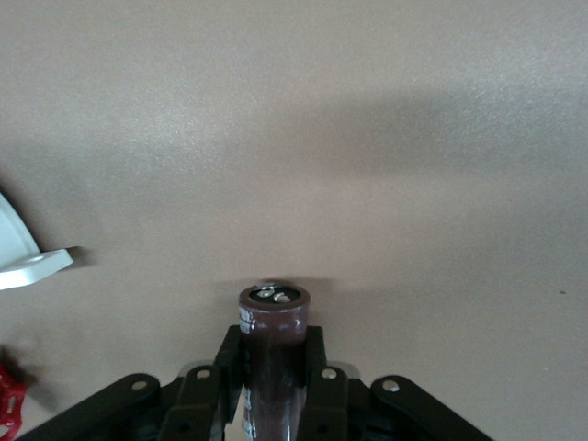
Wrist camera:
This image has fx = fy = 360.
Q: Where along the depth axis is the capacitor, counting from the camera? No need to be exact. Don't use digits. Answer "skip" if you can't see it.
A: thirteen centimetres
